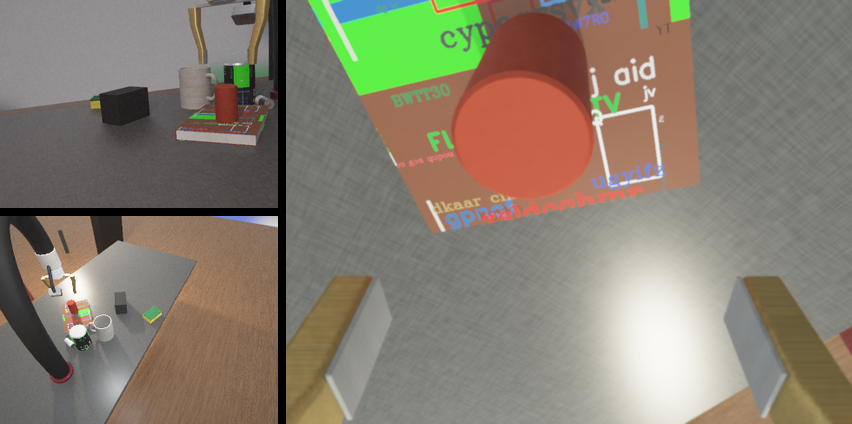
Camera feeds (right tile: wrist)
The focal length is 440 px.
Lateral offset, tool tip to the cylinder in centimeters?
0.9 cm to the left
how far ahead of the gripper tips is the cylinder along its axis
In centimeters, please.
4.2 cm
